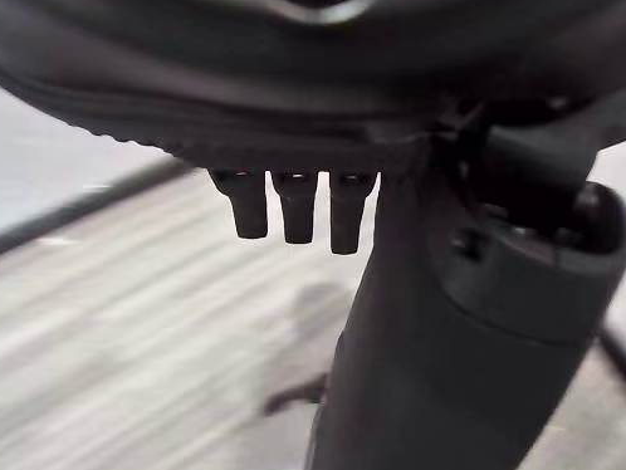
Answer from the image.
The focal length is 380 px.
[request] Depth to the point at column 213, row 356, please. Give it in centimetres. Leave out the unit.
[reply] 64.2
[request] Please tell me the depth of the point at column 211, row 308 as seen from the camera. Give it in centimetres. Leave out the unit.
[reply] 66.6
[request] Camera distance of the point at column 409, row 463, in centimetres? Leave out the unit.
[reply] 6.8
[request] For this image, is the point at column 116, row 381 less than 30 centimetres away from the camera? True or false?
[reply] False
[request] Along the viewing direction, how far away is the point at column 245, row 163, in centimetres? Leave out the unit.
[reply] 7.5
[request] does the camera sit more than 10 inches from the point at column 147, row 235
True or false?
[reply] True
